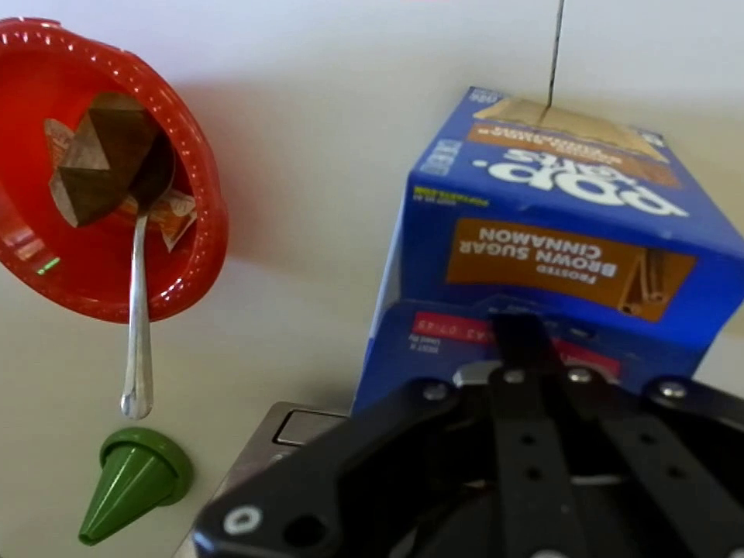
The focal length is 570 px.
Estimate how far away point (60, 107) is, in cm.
29.8
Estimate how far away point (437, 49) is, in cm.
25.8
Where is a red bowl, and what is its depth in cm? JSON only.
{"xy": [28, 74], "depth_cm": 27.4}
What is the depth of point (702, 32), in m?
0.23
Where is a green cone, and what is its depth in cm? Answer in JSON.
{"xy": [145, 479], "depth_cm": 40.4}
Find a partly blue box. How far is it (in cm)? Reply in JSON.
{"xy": [562, 222], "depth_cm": 14.3}
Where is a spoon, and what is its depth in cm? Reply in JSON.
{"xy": [152, 183], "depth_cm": 30.6}
